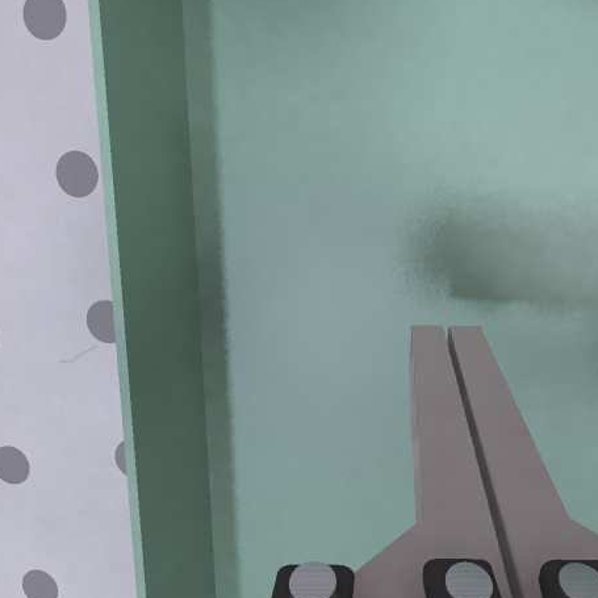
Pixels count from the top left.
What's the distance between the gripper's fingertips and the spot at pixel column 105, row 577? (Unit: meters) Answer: ~0.135 meters
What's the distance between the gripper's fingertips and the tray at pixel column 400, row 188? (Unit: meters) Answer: ~0.043 meters
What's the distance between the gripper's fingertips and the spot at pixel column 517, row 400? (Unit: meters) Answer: ~0.040 meters
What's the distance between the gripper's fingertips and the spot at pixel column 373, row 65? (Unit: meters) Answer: ~0.067 meters
